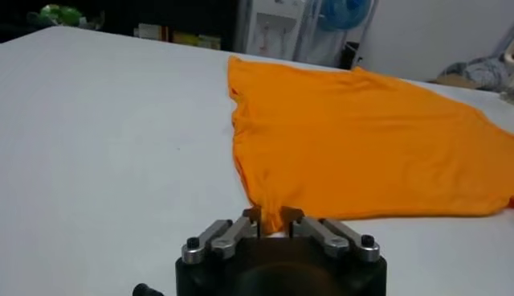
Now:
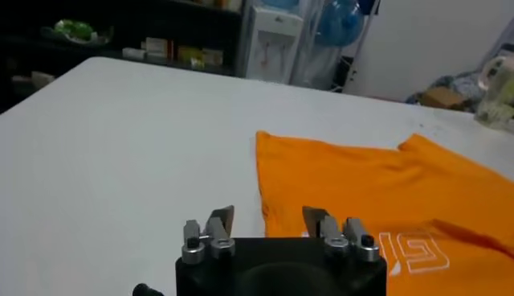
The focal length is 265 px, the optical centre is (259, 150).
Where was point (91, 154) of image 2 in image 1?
[15, 125]
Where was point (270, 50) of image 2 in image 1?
[269, 34]
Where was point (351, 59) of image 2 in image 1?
[356, 45]
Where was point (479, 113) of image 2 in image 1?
[504, 92]
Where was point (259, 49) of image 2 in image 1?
[258, 33]
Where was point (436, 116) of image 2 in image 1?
[456, 94]
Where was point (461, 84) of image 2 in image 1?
[474, 70]
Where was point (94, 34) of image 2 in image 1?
[83, 19]
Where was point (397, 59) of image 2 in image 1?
[405, 44]
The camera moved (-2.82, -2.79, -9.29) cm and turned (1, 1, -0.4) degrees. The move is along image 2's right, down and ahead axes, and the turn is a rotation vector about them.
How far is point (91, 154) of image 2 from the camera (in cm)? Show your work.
Match in image 1: (15, 125)
Lens distortion: small
With the camera's turn undone = (15, 125) rotated by (-1, -1, 0.4) degrees = (7, 128)
Parallax in x = 7 - 91 = -84 px
Pixels from centre = 7 - 259 = -252 px
Depth = (focal length * move right - pixels from centre * move ahead) / parallax = (265 * (-2.82) - (-252) * (-9.29)) / (-84) = (-747.3 - 2341.08) / (-84) = -3088.38 / (-84) = 36.8 cm
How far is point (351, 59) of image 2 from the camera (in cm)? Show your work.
Match in image 1: (356, 45)
Lens distortion: small
With the camera's turn undone = (356, 45) rotated by (-1, -1, 0.4) degrees = (351, 52)
Parallax in y = 52 - 59 = -7 px, too small to triangulate
Depth by eye ≈ 197.8 cm
